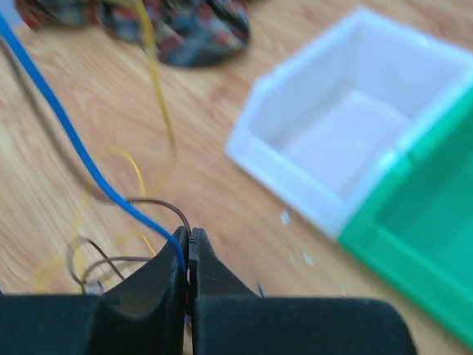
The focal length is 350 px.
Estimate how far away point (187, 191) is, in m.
0.330
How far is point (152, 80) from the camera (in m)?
0.419
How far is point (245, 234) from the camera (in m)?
0.301
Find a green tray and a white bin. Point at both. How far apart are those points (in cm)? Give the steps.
Green tray: at (451, 229), depth ≈ 28.3 cm
White bin: at (350, 102), depth ≈ 36.8 cm
Difference in the image plane ≈ 13.3 cm
Depth difference = 36.8 - 28.3 = 8.5 cm
Straight-line distance = sqrt(difference in the image plane^2 + depth difference^2) = sqrt(13.3^2 + 8.5^2) = 15.8 cm
